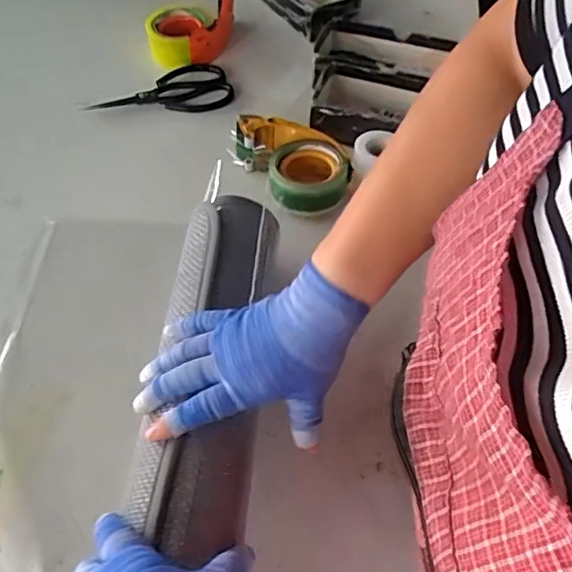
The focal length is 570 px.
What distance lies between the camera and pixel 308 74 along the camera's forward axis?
2.853 feet

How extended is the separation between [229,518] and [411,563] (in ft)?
0.546

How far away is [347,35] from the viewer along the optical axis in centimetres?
87.7

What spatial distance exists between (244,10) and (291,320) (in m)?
0.849

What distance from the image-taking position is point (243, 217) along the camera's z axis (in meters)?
0.585

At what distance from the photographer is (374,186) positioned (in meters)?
0.406

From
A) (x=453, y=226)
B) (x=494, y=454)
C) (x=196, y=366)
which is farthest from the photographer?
(x=196, y=366)

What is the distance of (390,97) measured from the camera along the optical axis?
2.681 feet

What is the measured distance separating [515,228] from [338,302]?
182 millimetres

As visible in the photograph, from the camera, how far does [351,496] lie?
0.495m

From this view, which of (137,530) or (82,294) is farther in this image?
(82,294)

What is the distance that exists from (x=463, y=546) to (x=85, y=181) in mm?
776

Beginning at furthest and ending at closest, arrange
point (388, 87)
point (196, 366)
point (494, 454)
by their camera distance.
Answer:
point (388, 87) > point (196, 366) > point (494, 454)

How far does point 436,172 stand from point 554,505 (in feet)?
0.891

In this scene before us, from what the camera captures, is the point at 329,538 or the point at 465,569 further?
the point at 329,538

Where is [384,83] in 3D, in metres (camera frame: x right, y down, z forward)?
(0.141, -0.290, 0.813)

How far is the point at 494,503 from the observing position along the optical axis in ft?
0.729

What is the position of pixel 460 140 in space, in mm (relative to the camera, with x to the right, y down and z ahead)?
(122, -101, 395)

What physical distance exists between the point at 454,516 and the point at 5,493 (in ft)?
1.360

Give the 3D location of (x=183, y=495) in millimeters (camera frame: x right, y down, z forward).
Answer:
(-73, 149, 403)

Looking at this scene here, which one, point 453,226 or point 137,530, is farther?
point 137,530

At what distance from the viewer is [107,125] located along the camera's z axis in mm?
824

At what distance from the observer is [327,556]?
46.9 centimetres
